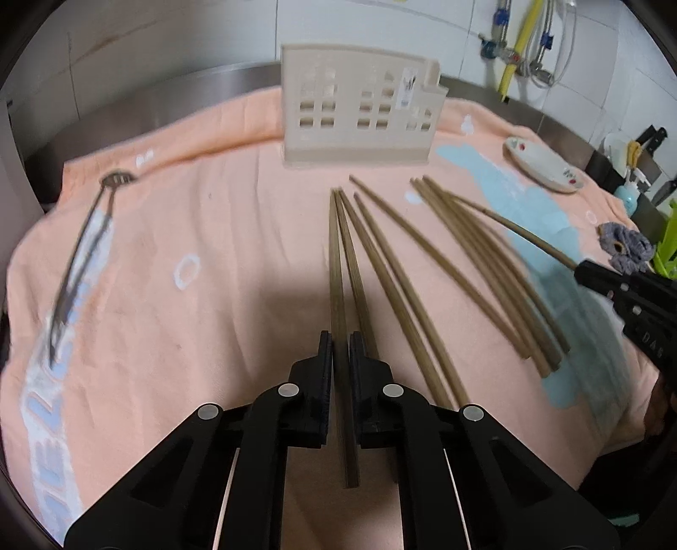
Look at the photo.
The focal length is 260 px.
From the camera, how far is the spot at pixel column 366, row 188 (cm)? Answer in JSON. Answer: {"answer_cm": 25.3}
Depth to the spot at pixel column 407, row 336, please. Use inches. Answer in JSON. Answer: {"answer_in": 6.1}
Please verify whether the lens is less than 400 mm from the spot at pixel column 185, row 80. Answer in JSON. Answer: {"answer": true}
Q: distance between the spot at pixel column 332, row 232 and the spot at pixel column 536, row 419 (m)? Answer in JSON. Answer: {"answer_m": 0.210}
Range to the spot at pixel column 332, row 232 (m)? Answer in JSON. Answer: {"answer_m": 0.207}
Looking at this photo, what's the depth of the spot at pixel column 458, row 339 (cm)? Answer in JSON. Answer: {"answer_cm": 15.4}
